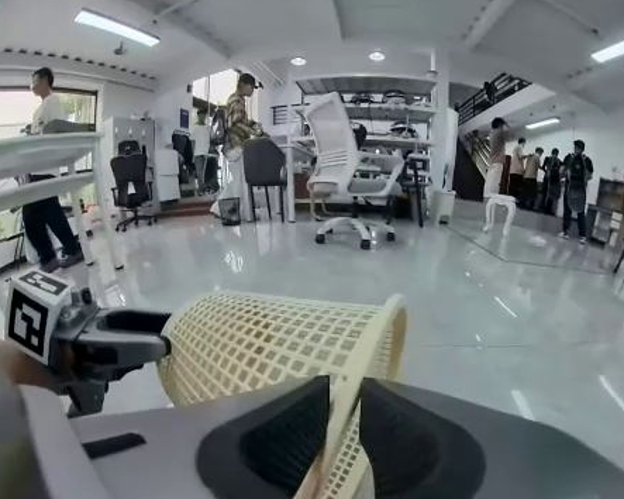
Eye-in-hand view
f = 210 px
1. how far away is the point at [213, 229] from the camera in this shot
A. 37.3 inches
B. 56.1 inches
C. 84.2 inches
C
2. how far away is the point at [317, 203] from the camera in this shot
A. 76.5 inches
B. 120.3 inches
B
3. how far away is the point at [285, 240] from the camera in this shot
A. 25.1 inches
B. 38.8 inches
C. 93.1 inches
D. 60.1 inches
D
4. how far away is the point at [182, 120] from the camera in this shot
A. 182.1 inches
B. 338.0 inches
A
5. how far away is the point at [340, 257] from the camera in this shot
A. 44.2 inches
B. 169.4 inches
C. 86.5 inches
A
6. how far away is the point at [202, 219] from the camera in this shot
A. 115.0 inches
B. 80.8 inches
A
